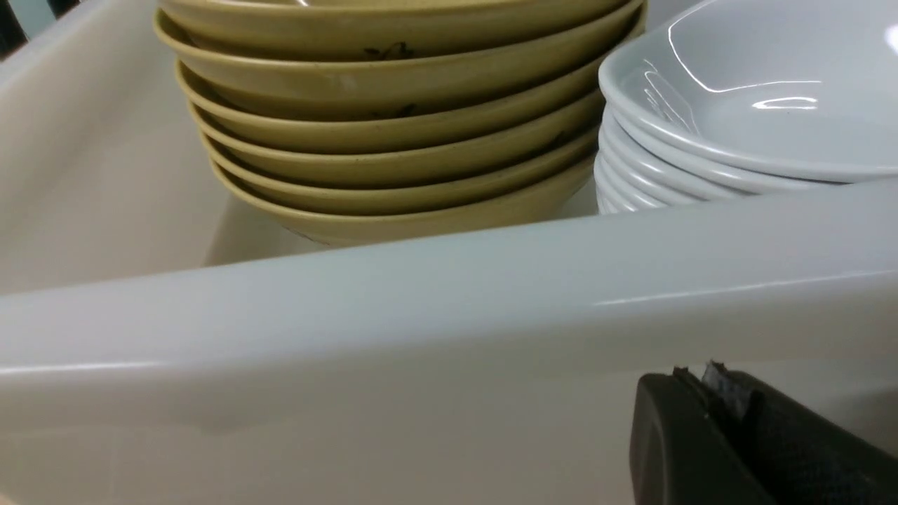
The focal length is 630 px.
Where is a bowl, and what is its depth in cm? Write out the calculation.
Location: (366, 90)
Opposite edges: (188, 66), (595, 57)
Span in pixels = sqrt((595 - 188)**2 + (66 - 57)**2) = 407 px
Real span ~ 14.8 cm
Depth = focal length * real span / span in pixels = 630 * 14.8 / 407 = 22.9 cm
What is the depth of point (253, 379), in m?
0.116
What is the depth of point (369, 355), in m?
0.114
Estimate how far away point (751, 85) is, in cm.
22.9
